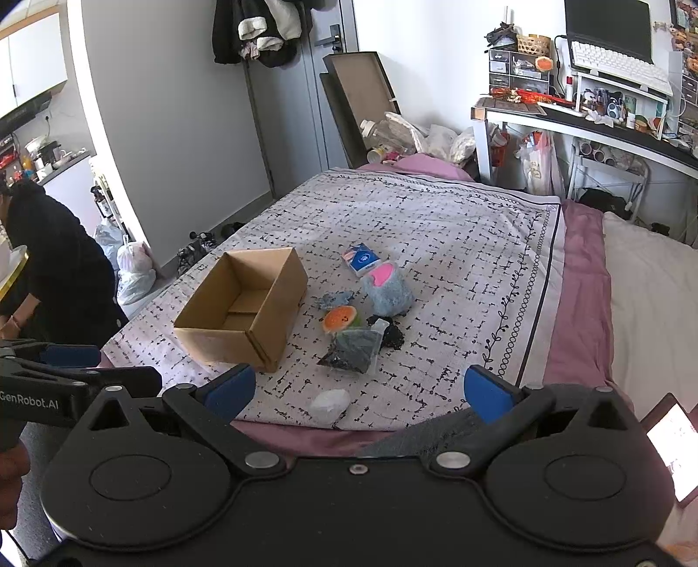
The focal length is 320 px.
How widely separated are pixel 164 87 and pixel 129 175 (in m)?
0.47

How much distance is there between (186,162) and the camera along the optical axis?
1.47m

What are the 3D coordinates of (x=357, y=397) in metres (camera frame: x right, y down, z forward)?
(-0.001, 0.144, 0.409)

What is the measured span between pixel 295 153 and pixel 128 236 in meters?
1.08

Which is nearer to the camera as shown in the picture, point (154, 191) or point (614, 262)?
point (614, 262)

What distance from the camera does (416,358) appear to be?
0.45 meters

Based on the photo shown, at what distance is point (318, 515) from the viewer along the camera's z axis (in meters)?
0.04

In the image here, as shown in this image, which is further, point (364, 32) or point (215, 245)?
point (215, 245)

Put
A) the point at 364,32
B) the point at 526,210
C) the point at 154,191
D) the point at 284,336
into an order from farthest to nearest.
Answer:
the point at 154,191, the point at 364,32, the point at 526,210, the point at 284,336

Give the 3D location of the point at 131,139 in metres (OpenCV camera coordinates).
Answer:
(-1.074, -0.699, 1.146)

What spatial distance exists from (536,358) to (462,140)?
0.84 meters

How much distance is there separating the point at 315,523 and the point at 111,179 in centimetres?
179.6

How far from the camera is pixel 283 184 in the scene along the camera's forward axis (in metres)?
1.99

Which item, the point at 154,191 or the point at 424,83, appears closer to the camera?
the point at 424,83

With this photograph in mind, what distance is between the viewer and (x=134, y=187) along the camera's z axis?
1252 millimetres

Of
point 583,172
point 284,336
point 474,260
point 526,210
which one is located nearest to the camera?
point 284,336

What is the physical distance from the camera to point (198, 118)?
1.42 meters

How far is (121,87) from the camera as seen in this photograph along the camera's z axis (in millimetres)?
976

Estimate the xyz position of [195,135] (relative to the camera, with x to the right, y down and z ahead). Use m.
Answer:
(-0.876, -0.816, 1.453)

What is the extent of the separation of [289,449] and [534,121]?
0.91m

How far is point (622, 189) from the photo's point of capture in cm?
94.0

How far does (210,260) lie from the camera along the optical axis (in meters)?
0.73

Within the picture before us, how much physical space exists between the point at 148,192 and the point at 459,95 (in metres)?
1.51
